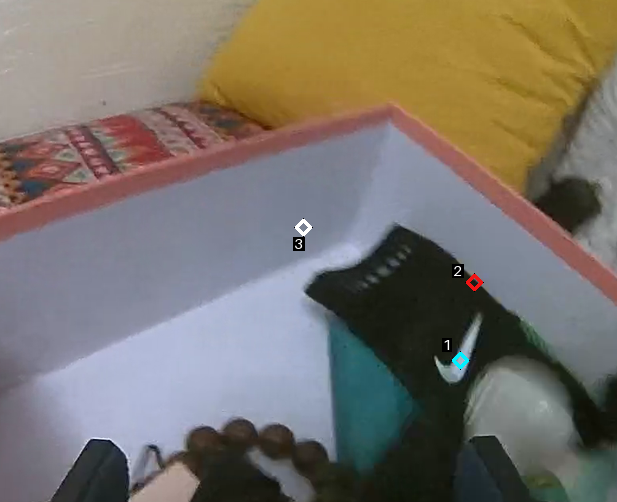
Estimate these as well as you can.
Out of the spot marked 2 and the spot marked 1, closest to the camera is the spot marked 1.
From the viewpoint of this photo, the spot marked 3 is 40.1 cm away.
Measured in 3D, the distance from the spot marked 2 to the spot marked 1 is 7.6 cm.
